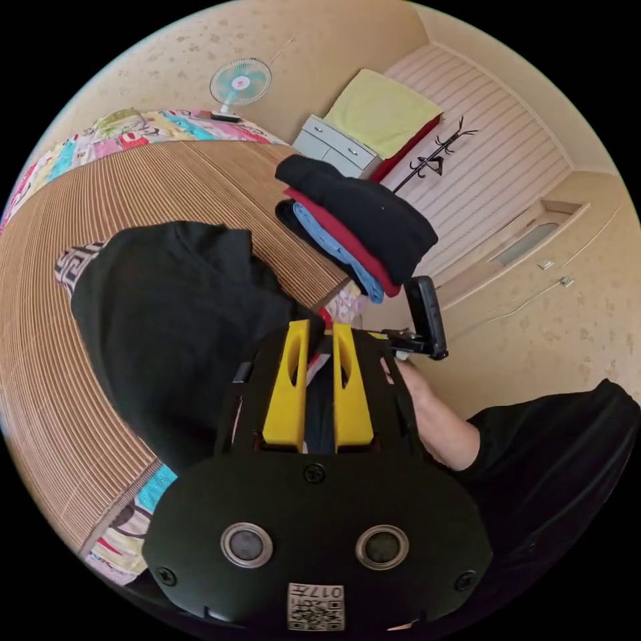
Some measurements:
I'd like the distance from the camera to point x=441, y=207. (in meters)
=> Approximately 1.718 meters.
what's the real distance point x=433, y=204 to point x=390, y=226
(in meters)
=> Approximately 2.153 meters.
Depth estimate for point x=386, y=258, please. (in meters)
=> Approximately 0.415 meters.
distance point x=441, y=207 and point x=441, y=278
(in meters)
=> Approximately 0.879 meters.
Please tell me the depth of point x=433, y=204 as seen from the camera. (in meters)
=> Approximately 1.737 meters.
